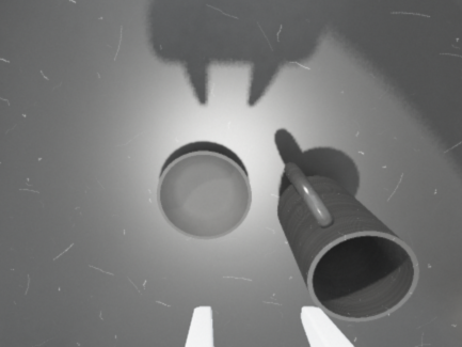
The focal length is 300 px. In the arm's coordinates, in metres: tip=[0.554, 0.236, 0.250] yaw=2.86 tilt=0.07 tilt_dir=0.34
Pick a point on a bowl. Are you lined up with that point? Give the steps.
Bowl: at (204, 194)
Going straight down, the gripper lands at: (232, 166)
Gap right in the picture ≈ -0.025 m
Gap up in the picture ≈ -0.031 m
Picture right, in the arm's axes = (cos(yaw), sin(yaw)) = (cos(2.86), sin(2.86)) = (-0.961, 0.278)
Picture up, in the arm's axes = (-sin(yaw), cos(yaw)) = (-0.278, -0.961)
Move = gap right × picture right + gap up × picture up = -0.025 × (-0.961, 0.278) + (-0.031) × (-0.278, -0.961) = (0.033, 0.023) m
Goal = tip + move = (0.554, 0.236) + (0.033, 0.023) = (0.587, 0.259) m
Distance to move = √(0.033² + 0.023²) = 0.040 m
Lined up (within 0.02 m)? 0.040 ≥ 0.02, so no
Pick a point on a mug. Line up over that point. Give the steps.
Mug: at (352, 264)
Going straight down, the gripper lands at: (232, 166)
Gap right in the picture ≈ 0.096 m
Gap up in the picture ≈ -0.069 m
Picture right, in the arm's axes = (cos(yaw), sin(yaw)) = (cos(2.86), sin(2.86)) = (-0.961, 0.278)
Picture up, in the arm's axes = (-sin(yaw), cos(yaw)) = (-0.278, -0.961)
Move = gap right × picture right + gap up × picture up = 0.096 × (-0.961, 0.278) + (-0.069) × (-0.278, -0.961) = (-0.073, 0.093) m
Goal = tip + move = (0.554, 0.236) + (-0.073, 0.093) = (0.481, 0.329) m
Distance to move = √((-0.073)² + 0.093²) = 0.118 m
Already lined up (within 0.02 m)? 0.118 ≥ 0.02, so no
